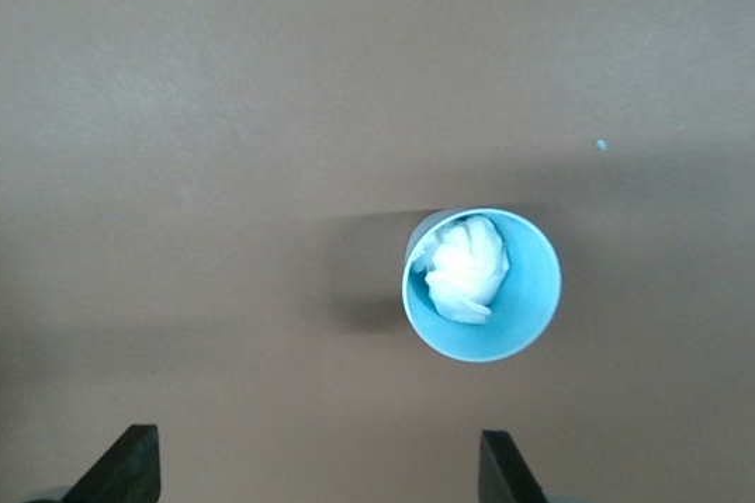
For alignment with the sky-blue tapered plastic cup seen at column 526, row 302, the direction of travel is right.
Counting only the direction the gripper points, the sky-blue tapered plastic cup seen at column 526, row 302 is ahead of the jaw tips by 13 centimetres.
